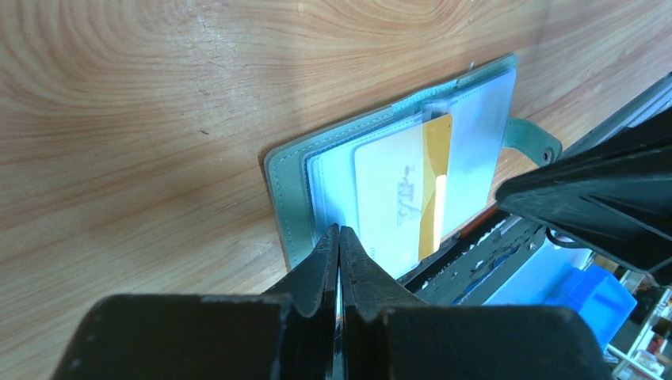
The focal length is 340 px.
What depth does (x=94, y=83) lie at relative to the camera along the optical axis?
80mm

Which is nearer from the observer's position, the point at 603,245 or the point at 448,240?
the point at 603,245

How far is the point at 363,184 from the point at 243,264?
0.06 metres

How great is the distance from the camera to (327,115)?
12.9 centimetres

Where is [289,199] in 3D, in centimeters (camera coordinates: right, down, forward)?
(-2.0, 0.2, 13.1)

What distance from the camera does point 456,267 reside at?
28.5 cm

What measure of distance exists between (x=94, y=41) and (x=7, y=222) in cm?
4.8

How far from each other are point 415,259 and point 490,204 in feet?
0.35

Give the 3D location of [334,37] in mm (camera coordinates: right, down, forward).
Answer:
(-3, -53, 116)

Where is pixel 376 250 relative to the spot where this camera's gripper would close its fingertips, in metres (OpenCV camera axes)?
(0.019, 0.011, 0.021)

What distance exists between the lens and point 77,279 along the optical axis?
0.320 feet

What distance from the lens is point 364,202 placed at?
0.496 feet

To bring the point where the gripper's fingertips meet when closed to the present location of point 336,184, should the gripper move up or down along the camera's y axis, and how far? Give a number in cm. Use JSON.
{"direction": "up", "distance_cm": 2.1}

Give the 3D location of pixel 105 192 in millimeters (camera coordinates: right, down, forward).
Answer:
(-64, 0, 92)

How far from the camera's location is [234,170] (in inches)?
4.49

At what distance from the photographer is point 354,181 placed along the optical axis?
0.14 meters

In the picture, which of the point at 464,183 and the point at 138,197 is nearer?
the point at 138,197

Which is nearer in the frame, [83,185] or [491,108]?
[83,185]

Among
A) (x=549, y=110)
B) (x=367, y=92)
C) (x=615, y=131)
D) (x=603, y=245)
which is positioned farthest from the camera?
(x=615, y=131)

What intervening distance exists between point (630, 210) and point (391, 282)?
138mm

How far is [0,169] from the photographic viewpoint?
0.252ft

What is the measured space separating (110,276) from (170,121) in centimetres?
5.2

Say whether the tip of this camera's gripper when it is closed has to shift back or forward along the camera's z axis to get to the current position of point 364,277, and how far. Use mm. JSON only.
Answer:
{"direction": "back", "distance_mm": 59}

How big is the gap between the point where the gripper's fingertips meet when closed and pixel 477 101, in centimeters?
10.0

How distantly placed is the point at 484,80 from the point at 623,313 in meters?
0.74

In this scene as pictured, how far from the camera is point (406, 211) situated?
17.0 cm

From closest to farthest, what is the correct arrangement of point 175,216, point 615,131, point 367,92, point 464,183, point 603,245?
point 175,216 → point 367,92 → point 603,245 → point 464,183 → point 615,131
